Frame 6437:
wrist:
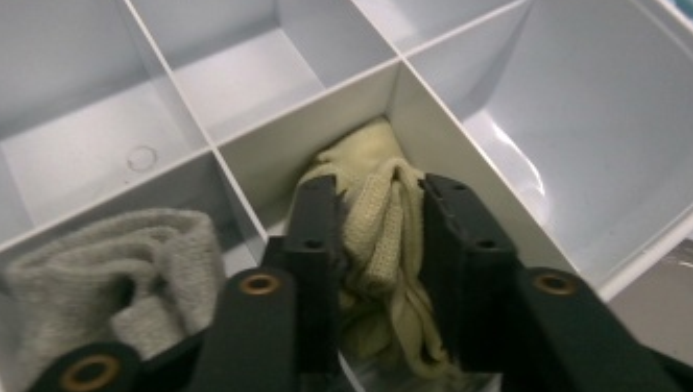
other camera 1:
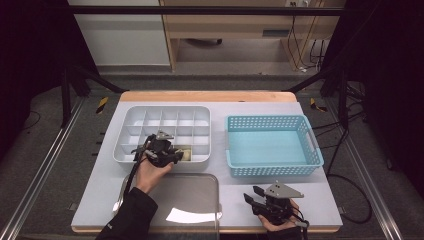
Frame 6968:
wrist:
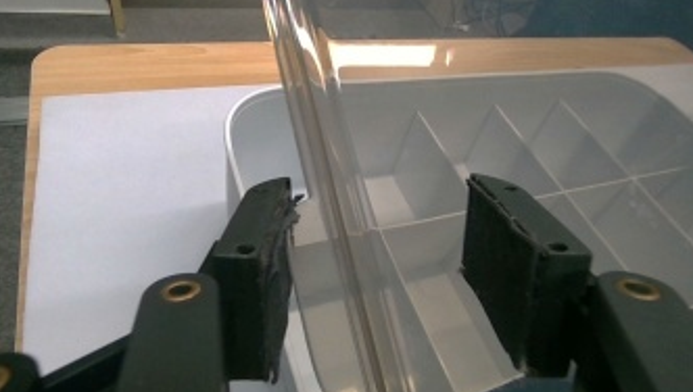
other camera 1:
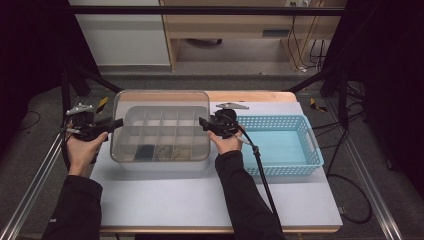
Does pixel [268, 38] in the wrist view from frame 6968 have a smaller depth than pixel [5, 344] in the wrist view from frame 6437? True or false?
False.
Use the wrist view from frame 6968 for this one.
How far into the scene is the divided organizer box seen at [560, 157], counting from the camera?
19.0 cm.
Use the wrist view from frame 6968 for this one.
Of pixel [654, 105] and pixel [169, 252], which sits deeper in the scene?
Pixel [169, 252].
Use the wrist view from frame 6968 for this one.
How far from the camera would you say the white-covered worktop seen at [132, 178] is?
27.1 cm.
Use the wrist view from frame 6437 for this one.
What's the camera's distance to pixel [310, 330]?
7.4 cm.
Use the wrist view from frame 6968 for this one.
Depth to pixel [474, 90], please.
18.0 cm.
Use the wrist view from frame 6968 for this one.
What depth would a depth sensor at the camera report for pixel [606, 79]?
20.0 cm.
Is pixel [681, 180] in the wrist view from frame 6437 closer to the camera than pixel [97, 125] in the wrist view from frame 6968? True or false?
True.
